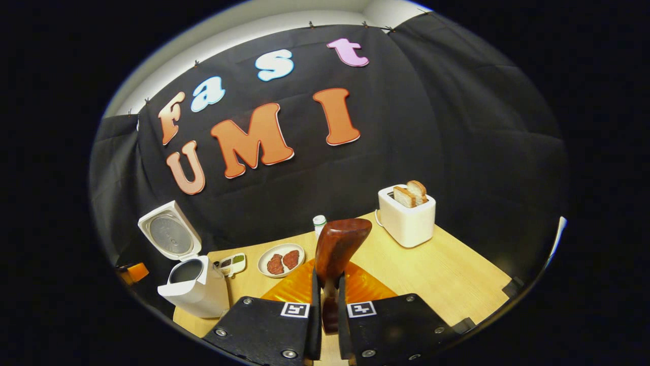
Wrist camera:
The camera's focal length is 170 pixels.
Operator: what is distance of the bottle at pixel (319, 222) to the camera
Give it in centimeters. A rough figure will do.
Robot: approx. 44 cm
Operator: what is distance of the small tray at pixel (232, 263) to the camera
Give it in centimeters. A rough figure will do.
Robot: approx. 57 cm
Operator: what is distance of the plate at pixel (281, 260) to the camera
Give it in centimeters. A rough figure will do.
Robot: approx. 55 cm
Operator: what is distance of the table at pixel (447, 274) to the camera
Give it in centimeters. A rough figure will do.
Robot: approx. 27 cm
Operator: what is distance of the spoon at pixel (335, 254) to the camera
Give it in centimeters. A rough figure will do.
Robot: approx. 9 cm
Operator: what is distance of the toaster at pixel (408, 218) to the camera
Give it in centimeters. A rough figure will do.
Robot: approx. 39 cm
